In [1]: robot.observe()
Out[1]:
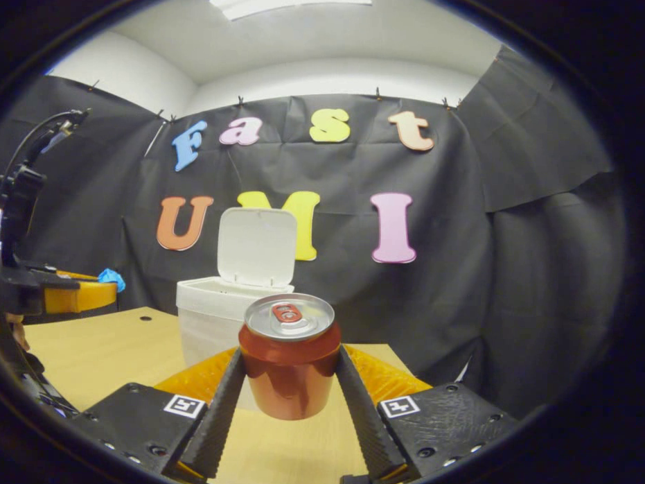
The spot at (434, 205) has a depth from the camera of 31.0 inches.
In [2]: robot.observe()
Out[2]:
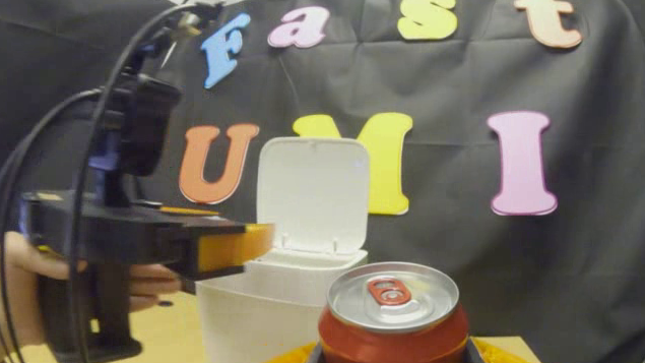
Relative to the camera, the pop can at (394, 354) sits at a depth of 3.7 inches.
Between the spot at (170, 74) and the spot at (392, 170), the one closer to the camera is the spot at (392, 170).
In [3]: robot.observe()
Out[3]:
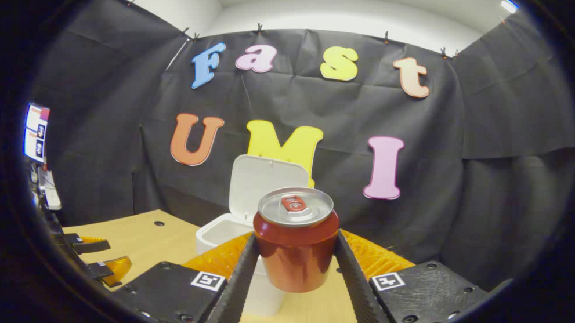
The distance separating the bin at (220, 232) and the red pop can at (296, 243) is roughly 15.0 inches.
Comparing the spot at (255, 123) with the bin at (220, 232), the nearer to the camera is the bin at (220, 232).
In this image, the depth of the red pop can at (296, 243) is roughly 4.1 inches.
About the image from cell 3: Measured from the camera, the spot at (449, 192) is 23.9 inches away.
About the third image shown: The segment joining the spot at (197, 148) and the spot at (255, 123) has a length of 13.3 inches.
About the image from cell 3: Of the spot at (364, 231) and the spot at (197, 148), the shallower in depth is the spot at (364, 231).
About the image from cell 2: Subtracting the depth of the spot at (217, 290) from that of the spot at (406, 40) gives 21.5 inches.
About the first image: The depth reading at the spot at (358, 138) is 35.2 inches.
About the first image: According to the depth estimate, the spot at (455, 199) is 30.5 inches from the camera.
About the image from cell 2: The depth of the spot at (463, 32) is 32.2 inches.
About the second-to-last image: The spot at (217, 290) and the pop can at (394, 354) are 11.8 inches apart.
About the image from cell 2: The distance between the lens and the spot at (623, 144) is 21.6 inches.
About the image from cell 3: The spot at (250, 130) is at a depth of 33.1 inches.
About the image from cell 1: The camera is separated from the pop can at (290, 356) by 3.9 inches.
